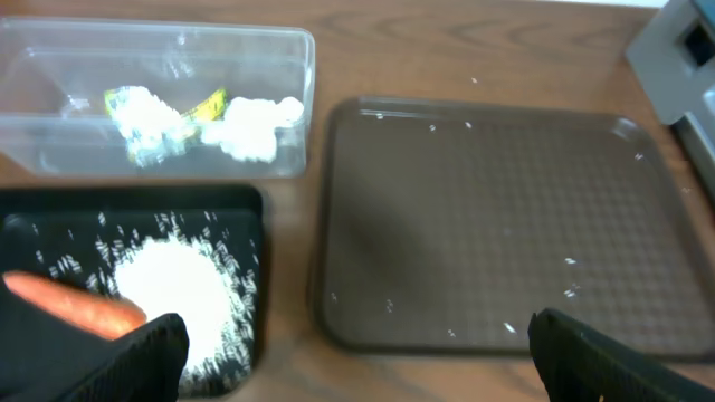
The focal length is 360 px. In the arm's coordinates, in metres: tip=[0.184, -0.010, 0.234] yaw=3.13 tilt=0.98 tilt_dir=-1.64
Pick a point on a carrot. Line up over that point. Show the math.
Carrot: pixel (97, 314)
Where the gripper would land: (332, 384)
Gap right in the picture ~ -0.200 m
Gap up in the picture ~ 0.049 m
Picture right, in the arm's axes = (cos(yaw), sin(yaw)) = (cos(3.13), sin(3.13)) = (-1.000, 0.012)
Picture up, in the arm's axes = (-sin(yaw), cos(yaw)) = (-0.012, -1.000)
Move = gap right * picture right + gap up * picture up = -0.200 * (-1.000, 0.012) + 0.049 * (-0.012, -1.000) = (0.199, -0.051) m
Goal = tip + move = (0.184, -0.010) + (0.199, -0.051) = (0.383, -0.061) m
Distance to move = sqrt(0.199**2 + (-0.051)**2) = 0.205 m
Lined up to begin with (within 0.02 m)? 0.205 >= 0.02, so no
